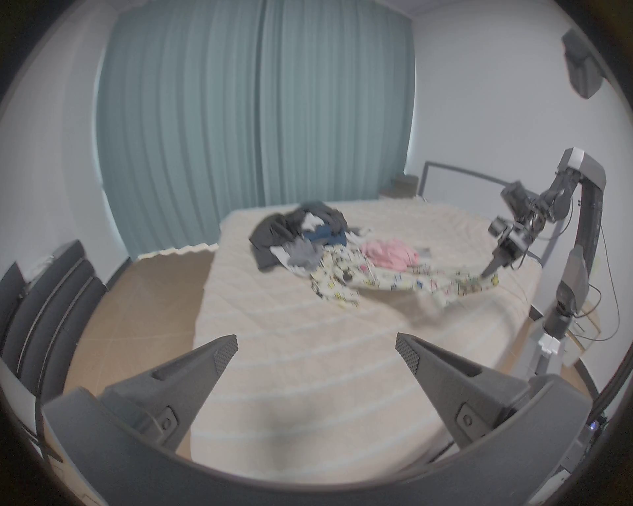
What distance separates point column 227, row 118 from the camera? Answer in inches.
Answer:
around 41.2 in
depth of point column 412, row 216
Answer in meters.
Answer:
around 1.192 m
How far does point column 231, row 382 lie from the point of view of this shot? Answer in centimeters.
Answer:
around 28.1 cm
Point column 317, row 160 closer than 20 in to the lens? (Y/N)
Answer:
N
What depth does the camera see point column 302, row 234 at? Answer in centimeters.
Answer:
around 70.7 cm
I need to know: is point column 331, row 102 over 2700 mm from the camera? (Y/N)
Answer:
N
